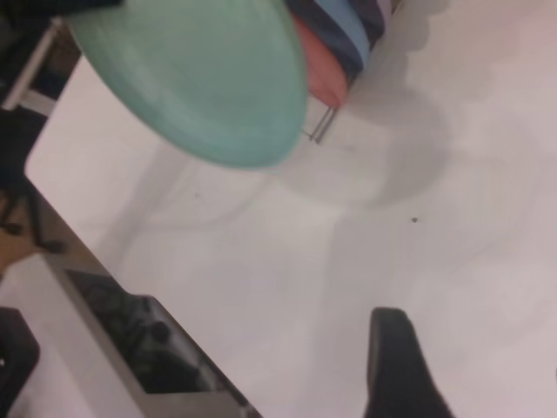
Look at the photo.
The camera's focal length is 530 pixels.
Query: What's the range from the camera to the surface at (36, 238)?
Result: 85.8 inches
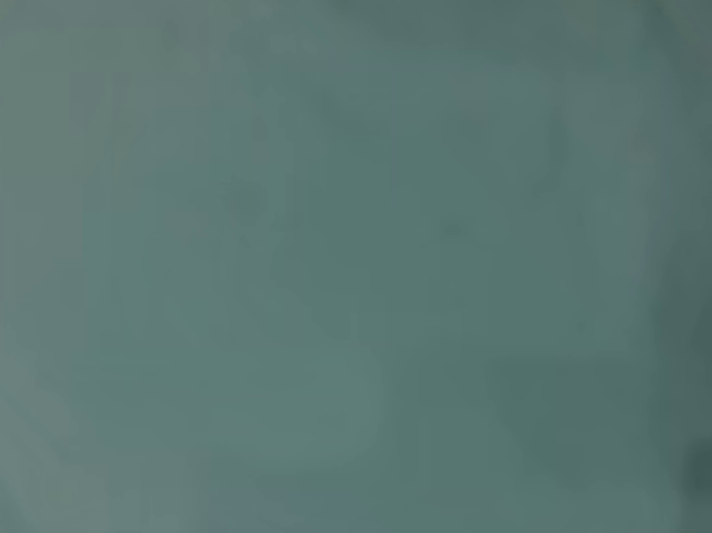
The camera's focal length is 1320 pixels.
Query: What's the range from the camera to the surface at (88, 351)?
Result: 6.9 inches
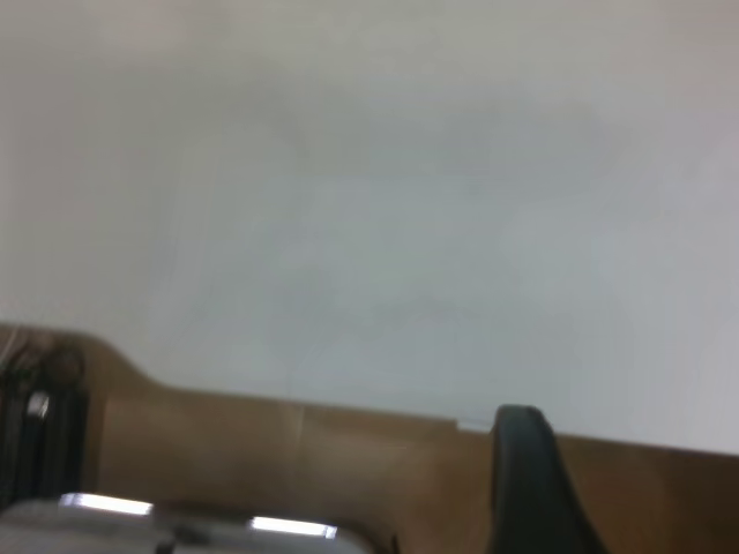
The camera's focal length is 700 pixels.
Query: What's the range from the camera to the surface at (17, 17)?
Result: 17.9 inches
